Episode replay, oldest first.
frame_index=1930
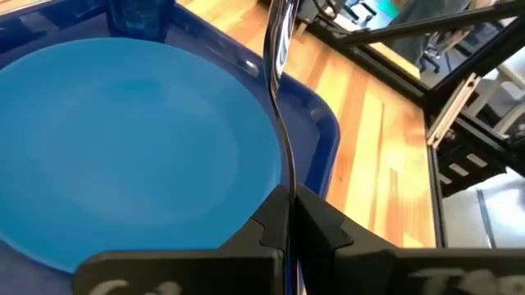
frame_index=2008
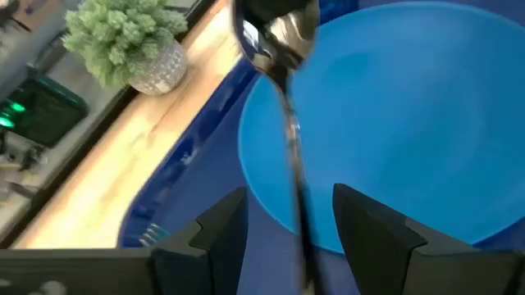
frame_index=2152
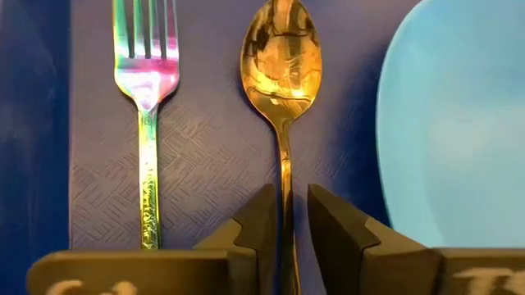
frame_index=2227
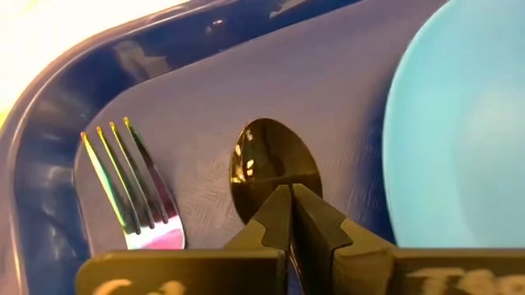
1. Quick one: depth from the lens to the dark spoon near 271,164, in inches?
4.6
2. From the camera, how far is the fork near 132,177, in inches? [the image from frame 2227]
5.0
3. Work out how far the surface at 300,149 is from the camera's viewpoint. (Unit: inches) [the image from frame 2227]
4.8
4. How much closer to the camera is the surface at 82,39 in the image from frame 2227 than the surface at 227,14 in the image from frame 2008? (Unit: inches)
11.1
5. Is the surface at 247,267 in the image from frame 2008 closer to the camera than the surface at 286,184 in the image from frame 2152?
no
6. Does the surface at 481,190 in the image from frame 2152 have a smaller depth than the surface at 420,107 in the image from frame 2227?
no
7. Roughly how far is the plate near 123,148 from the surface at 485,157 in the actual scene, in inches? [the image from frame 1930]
27.4
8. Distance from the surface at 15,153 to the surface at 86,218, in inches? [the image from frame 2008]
127.5
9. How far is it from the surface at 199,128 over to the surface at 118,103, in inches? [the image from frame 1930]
3.3
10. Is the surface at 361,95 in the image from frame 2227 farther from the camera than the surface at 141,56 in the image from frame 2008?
no
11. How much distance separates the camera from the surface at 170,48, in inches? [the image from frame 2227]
5.7
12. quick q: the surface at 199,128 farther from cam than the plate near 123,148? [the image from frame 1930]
yes
